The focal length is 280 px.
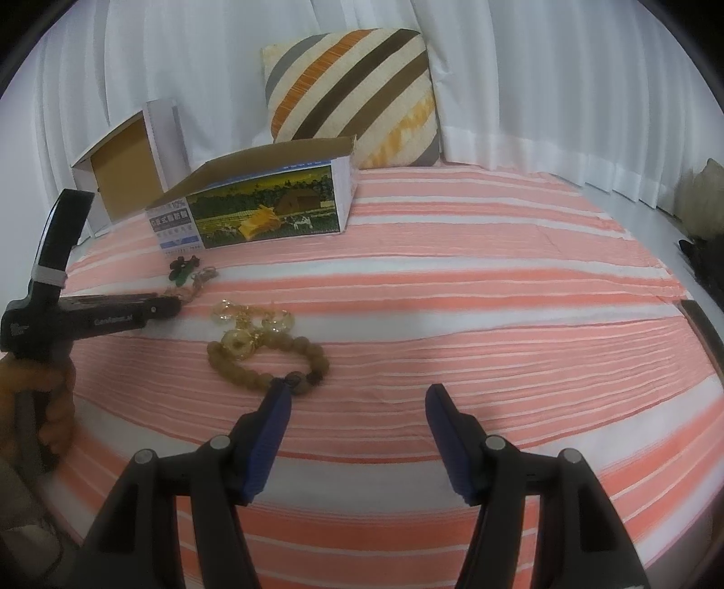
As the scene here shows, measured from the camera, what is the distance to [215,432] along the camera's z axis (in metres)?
0.135

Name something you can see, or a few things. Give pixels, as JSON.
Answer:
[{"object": "beaded bracelet", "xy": [267, 363]}]

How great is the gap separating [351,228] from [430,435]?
252 millimetres

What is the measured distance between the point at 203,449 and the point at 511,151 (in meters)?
0.764

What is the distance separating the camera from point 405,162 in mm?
547

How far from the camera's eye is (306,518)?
0.099 meters

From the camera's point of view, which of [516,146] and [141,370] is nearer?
[141,370]

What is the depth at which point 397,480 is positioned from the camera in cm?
11.2

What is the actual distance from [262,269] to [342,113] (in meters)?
0.440

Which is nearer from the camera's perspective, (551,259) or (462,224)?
(551,259)

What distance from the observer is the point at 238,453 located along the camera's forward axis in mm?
70

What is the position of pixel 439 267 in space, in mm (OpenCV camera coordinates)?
(75, -41, 241)

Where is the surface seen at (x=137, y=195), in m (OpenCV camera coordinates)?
(-0.727, -0.390, 0.647)

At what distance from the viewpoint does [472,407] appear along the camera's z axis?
0.446 feet

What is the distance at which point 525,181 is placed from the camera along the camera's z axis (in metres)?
0.483

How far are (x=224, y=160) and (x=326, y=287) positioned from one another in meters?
0.385

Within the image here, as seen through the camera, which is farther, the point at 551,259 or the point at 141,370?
the point at 551,259

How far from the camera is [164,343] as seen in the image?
0.197 metres
